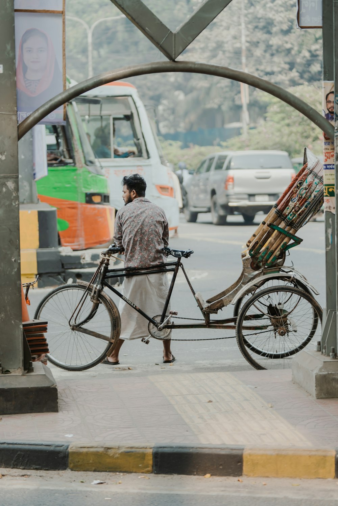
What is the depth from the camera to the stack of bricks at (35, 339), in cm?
1085.2
